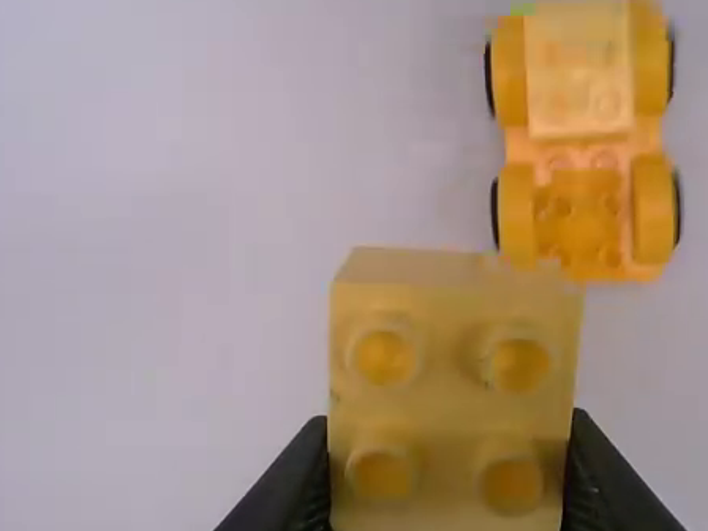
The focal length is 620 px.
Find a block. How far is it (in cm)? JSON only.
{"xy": [454, 345], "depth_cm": 7.7}
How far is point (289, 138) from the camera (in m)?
0.24
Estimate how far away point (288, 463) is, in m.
0.07
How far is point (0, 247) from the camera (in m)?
0.27
